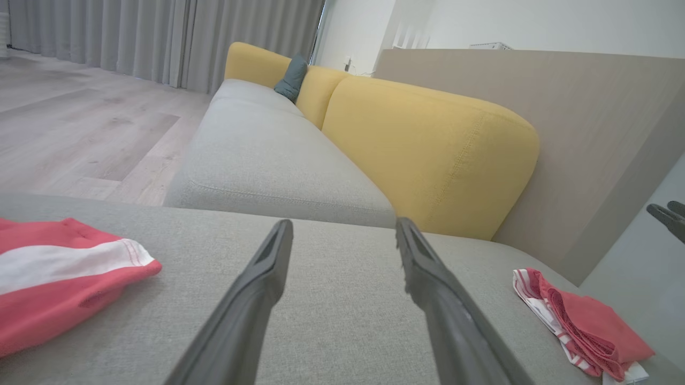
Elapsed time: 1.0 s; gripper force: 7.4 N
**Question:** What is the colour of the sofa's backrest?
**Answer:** Yellow

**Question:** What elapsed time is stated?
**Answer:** The stated elapsed time is 1.0 s.

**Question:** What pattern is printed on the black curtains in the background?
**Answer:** The curtains in the background are grey rather than black, and they appear plain.

**Question:** How much more distant from the viewpoint is the surface at [197, 89] than the beige panel at [589, 133]? No need to be exact. Reply in plain English.
**Answer:** About 2.5 m.

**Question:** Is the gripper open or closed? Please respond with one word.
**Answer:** Open

